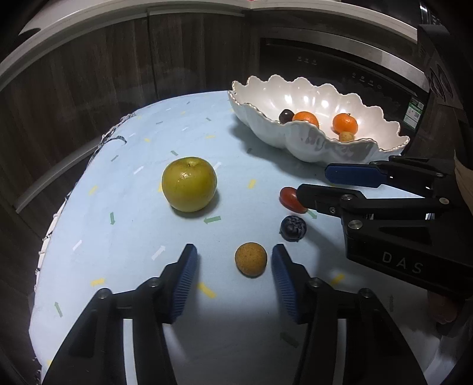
Input: Of the green apple at (x=189, y=179) and the small speckled tan fruit at (x=250, y=256), which is smaller once you account for perspective?
Output: the small speckled tan fruit
Input: In terms of distance from the camera, is the small speckled tan fruit at (x=250, y=256) closer or farther than the scalloped bowl at (x=258, y=102)?
Output: closer
Input: What displacement of the small speckled tan fruit at (x=250, y=256), in camera-frame left/right, up/down and forward/back, would make it coincide with the green apple at (x=189, y=179)?
Output: left by 1.7 inches, up by 2.0 inches, forward by 0.8 inches
